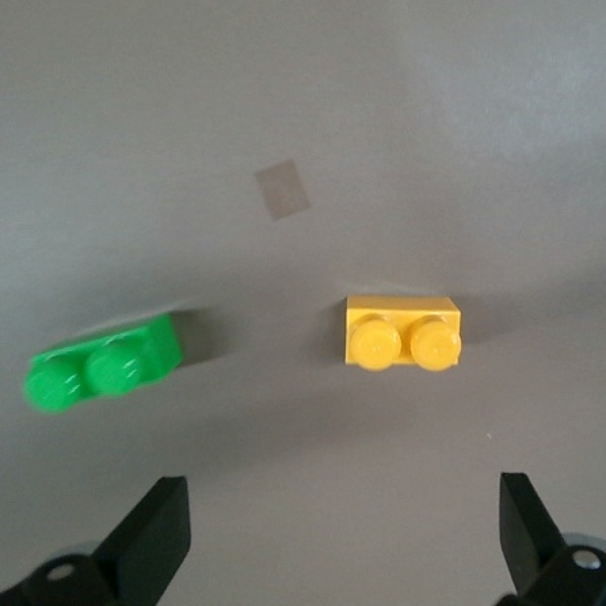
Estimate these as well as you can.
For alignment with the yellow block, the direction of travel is right.
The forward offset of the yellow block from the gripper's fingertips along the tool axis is 111 mm.
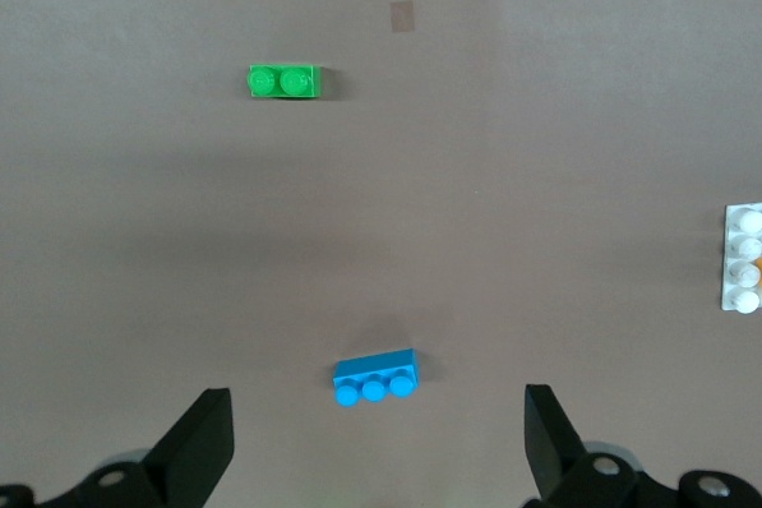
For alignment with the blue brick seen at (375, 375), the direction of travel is left.
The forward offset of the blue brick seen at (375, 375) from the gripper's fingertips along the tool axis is 393 mm.
